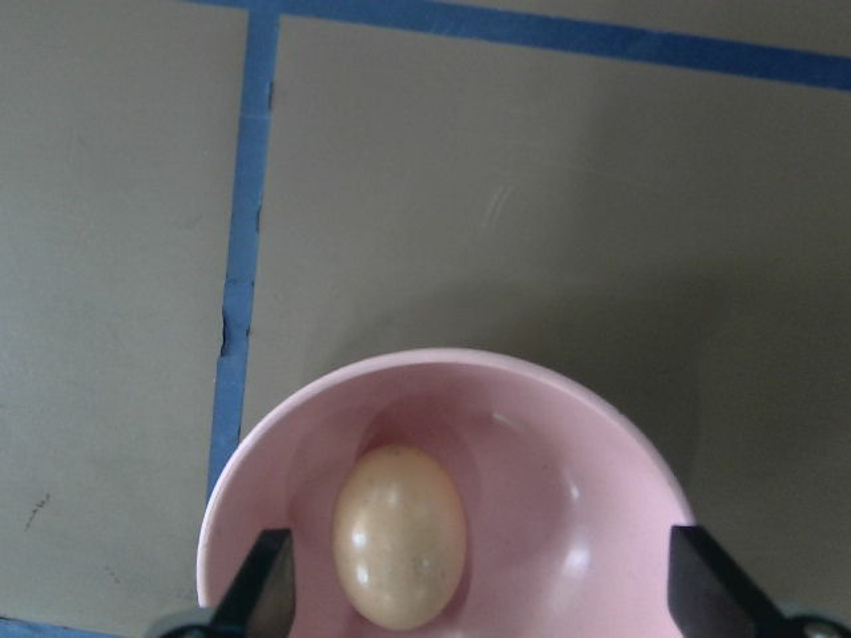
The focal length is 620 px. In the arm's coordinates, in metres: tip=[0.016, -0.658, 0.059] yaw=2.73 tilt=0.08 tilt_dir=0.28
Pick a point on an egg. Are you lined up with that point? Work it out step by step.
Egg: pixel (400, 524)
Where the gripper would land: (474, 467)
Offset right in the image ≈ -0.023 m
Offset up in the image ≈ -0.007 m
Image right, in the arm's axes = (cos(yaw), sin(yaw)) = (cos(2.73), sin(2.73)) = (-0.916, 0.400)
Image up, in the arm's axes = (-sin(yaw), cos(yaw)) = (-0.400, -0.916)
Move = offset right × image right + offset up × image up = -0.023 × (-0.916, 0.400) + (-0.007) × (-0.400, -0.916) = (0.024, -0.003) m
Goal = tip + move = (0.016, -0.658) + (0.024, -0.003) = (0.040, -0.661) m
Distance to move = √(0.024² + (-0.003)²) = 0.024 m
Lined up (within 0.02 m)? 0.024 ≥ 0.02, so no
